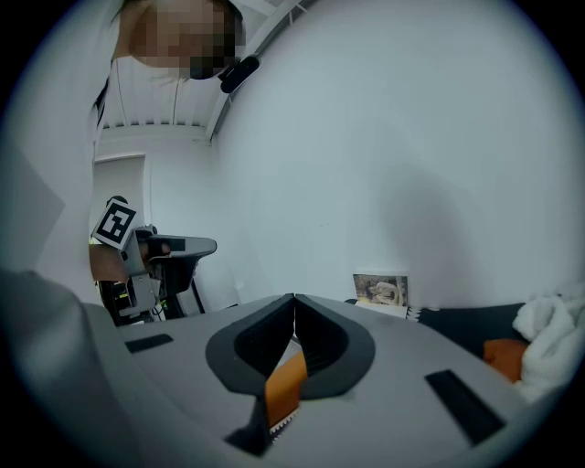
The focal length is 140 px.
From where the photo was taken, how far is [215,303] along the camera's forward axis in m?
1.605

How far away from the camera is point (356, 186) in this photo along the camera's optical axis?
1.654 feet

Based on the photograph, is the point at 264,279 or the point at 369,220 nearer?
the point at 369,220

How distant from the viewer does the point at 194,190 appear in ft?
5.278

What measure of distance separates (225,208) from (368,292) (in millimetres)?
1778

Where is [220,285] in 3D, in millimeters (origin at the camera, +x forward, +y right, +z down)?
(1687, -1021, 747)

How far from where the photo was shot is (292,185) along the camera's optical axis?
76.4 cm

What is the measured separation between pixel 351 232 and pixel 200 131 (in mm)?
2597

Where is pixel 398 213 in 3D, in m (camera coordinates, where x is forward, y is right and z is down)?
(0.408, 0.359, -0.062)

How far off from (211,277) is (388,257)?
194.9cm

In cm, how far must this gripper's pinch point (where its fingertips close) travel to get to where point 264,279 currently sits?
115.3

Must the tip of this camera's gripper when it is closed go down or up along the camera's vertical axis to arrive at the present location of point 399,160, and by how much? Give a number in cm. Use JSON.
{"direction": "up", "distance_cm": 29.5}

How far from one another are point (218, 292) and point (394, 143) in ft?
7.270

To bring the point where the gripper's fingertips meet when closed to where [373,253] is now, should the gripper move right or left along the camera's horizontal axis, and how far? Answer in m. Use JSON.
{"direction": "right", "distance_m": 0.314}

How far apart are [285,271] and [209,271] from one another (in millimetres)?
1299

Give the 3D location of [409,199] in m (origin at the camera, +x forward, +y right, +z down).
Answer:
(0.374, 0.382, -0.105)

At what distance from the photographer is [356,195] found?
0.513 metres

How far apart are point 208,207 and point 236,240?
704 millimetres

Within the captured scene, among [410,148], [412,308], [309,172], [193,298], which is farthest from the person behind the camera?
[193,298]

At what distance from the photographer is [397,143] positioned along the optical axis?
0.362 meters

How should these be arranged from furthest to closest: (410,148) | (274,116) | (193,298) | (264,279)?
(193,298), (264,279), (274,116), (410,148)

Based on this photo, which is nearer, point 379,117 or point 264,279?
point 379,117

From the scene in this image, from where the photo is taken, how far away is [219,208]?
1.816 metres

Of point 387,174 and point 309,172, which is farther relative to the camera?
point 309,172

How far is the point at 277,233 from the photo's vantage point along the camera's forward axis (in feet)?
3.055

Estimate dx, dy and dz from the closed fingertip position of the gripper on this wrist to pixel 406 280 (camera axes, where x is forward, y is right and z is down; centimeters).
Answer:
(29.1, 40.4, 12.2)

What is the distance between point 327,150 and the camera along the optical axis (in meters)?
0.567
